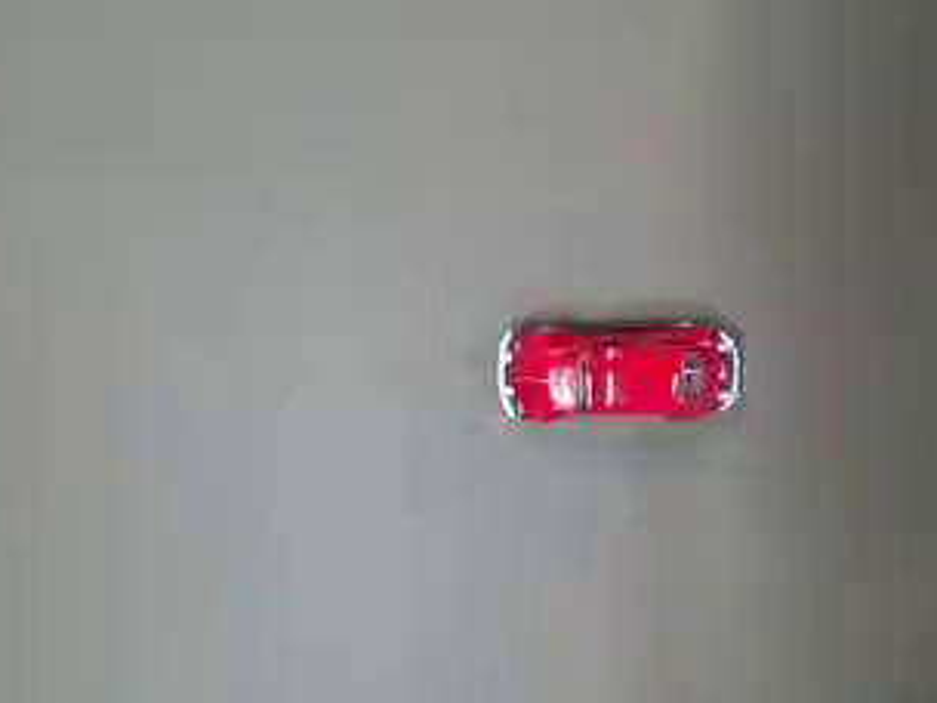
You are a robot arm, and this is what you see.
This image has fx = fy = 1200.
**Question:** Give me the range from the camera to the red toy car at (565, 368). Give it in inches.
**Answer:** 22.7 inches.

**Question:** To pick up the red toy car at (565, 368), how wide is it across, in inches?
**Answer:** It measures about 1.7 inches.

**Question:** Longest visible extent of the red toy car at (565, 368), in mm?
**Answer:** I'd say 117 millimetres.

